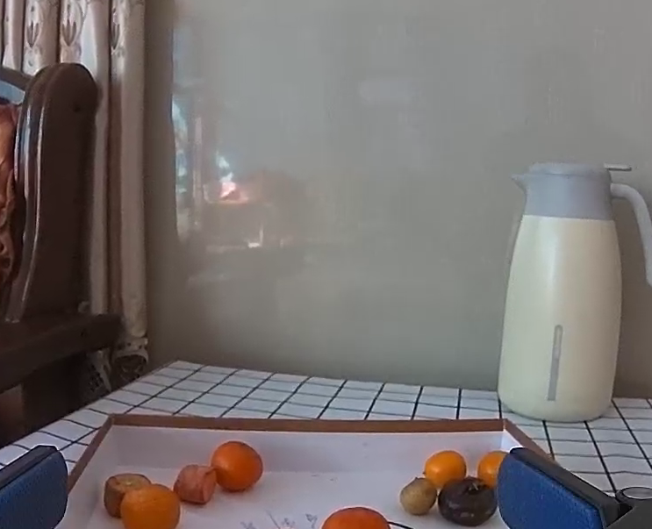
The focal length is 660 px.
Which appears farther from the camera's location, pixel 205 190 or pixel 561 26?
pixel 205 190

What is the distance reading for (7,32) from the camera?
2.843 feet

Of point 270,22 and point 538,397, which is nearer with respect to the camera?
point 538,397

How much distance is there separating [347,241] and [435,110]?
0.681 feet

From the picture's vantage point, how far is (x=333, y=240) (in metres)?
0.874

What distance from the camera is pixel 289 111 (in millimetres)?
876

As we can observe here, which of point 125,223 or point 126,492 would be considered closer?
point 126,492

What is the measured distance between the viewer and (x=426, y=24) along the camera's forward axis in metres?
0.823

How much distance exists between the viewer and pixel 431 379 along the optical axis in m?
0.852

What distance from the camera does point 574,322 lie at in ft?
2.175

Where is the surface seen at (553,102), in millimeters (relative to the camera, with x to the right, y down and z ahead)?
(293, -209, 794)

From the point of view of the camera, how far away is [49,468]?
117 millimetres

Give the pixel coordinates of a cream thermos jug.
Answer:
(562, 295)

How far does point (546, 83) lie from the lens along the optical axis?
793mm

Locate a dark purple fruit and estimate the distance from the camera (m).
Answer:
[466,501], 0.441 m

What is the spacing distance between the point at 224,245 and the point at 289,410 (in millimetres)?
294

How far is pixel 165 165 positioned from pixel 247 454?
1.808 ft

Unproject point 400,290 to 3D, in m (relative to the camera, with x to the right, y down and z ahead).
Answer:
(0.097, 0.034, 0.857)

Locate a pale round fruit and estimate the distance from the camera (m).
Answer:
(418, 494), 0.454 m

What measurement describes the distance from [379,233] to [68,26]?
1.788 feet
